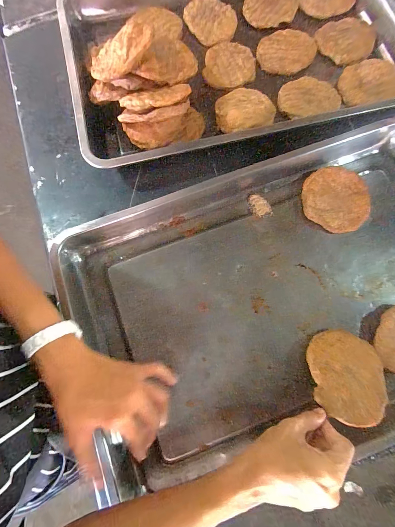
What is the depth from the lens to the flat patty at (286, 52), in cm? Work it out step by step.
Opposite edges: (256, 52), (316, 52)
Actual size across the view ~ 11.4 cm
Size in pixels = 316 - 256 = 60 px
Focal length ~ 260 px
Depth = focal length * actual size / size in pixels = 260 * 11.4 / 60 = 49.4 cm
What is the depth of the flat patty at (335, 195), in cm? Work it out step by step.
Opposite edges: (301, 200), (371, 200)
Actual size across the view ~ 11.1 cm
Size in pixels = 371 - 301 = 70 px
Depth = focal length * actual size / size in pixels = 260 * 11.1 / 70 = 41.2 cm
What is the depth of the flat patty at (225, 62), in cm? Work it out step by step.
Opposite edges: (202, 71), (255, 71)
Actual size across the view ~ 9.8 cm
Size in pixels = 255 - 202 = 53 px
Depth = focal length * actual size / size in pixels = 260 * 9.8 / 53 = 48.1 cm
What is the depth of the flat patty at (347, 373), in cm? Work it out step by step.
Opposite edges: (347, 331), (347, 426)
Actual size across the view ~ 12.0 cm
Size in pixels = 426 - 331 = 95 px
Depth = focal length * actual size / size in pixels = 260 * 12.0 / 95 = 32.8 cm
